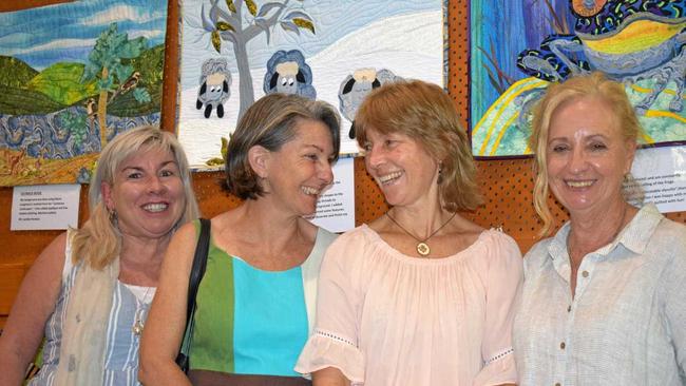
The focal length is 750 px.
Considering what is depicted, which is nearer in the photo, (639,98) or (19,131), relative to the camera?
(639,98)

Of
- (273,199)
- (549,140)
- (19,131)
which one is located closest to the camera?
(549,140)

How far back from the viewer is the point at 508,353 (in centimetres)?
211

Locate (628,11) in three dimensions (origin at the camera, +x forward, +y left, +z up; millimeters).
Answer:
(2512, -958, 611)

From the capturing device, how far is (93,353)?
2680 millimetres

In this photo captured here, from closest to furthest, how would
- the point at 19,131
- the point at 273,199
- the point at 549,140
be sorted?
1. the point at 549,140
2. the point at 273,199
3. the point at 19,131

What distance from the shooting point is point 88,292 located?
9.02 feet

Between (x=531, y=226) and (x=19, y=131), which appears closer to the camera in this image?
(x=531, y=226)

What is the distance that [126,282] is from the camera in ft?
9.24

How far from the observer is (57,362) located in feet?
9.16

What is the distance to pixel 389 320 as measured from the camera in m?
2.13

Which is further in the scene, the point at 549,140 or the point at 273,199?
the point at 273,199

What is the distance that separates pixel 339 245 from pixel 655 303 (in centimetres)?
91

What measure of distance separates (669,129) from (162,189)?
180cm

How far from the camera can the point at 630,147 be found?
6.80 feet

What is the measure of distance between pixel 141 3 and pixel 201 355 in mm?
1851

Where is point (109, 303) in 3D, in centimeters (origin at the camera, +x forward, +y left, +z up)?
(274, 86, -40)

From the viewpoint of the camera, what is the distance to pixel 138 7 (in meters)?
3.51

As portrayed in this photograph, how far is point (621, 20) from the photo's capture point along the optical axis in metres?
2.52

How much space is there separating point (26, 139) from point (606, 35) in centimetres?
275

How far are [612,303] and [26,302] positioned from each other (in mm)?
2093

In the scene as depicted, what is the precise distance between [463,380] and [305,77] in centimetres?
150

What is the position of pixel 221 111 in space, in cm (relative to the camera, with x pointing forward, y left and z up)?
(325, 53, 35)
